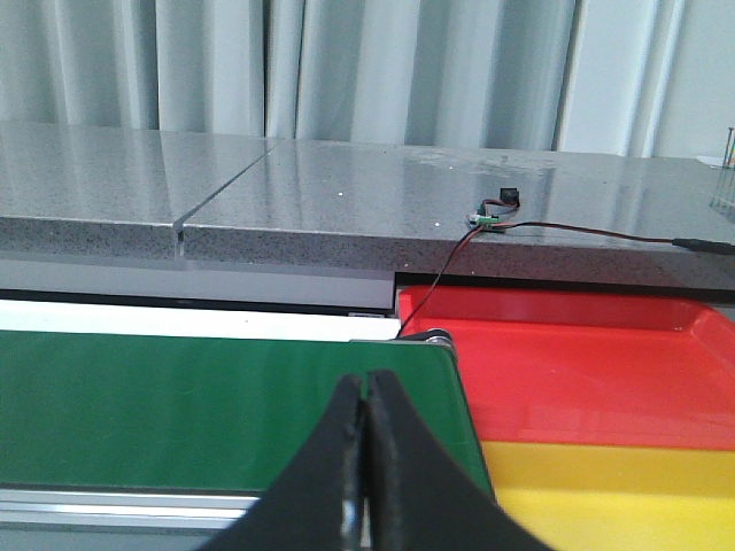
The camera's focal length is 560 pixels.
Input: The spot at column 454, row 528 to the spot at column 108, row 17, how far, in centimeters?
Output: 135.7
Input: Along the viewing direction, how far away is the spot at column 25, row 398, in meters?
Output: 0.333
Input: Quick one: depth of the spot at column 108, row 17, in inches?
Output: 46.7
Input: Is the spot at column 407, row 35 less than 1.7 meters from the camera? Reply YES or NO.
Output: YES
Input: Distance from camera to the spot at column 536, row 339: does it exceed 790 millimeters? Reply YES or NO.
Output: NO
